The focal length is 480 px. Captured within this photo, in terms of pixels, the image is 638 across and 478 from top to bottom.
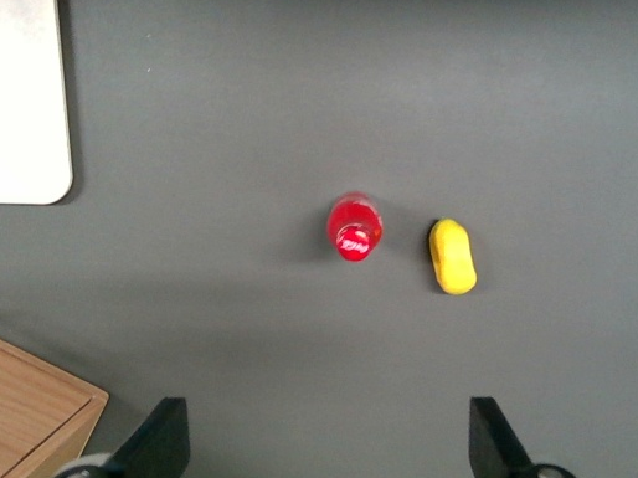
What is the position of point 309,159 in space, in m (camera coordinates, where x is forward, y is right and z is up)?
(0.546, -0.010, 0.090)

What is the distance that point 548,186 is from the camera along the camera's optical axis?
0.532 m

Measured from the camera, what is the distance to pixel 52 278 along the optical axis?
0.595m

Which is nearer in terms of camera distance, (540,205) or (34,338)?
(540,205)

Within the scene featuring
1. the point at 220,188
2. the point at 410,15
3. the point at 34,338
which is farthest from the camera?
the point at 34,338

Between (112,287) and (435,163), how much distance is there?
0.410 meters

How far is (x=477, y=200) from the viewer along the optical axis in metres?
0.541

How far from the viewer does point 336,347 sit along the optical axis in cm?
58.5

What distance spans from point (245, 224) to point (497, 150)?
0.301 m

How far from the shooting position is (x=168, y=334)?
23.51 inches

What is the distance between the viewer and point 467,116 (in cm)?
52.5

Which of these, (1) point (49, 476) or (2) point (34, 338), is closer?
(1) point (49, 476)

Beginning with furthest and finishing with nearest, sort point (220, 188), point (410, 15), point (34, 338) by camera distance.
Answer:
point (34, 338)
point (220, 188)
point (410, 15)

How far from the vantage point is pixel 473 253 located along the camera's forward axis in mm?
552

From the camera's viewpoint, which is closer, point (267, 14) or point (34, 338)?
point (267, 14)

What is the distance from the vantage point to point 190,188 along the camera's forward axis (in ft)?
1.846

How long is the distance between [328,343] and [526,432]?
28.1 cm

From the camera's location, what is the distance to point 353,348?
58.4 cm

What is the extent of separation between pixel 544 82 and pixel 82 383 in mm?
653

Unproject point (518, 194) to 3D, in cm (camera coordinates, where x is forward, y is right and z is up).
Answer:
(53.6, 23.0, 5.2)

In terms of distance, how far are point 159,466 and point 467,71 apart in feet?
1.658

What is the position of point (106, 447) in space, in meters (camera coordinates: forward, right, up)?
(0.632, -0.274, -0.270)

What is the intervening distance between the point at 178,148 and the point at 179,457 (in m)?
0.465
